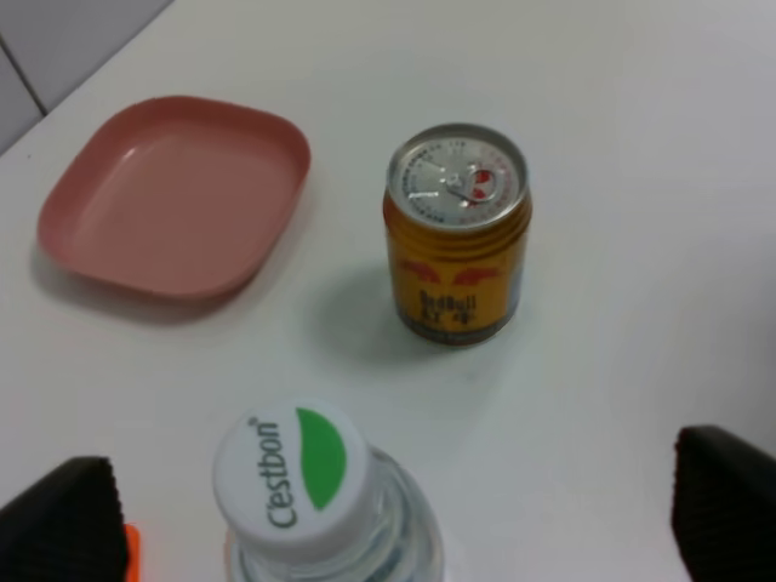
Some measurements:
What width must the gripper clear to close on the Red Bull can? Answer in centimeters. ~5 cm
What's the camera's distance to the Red Bull can? Answer in centimeters. ~27 cm
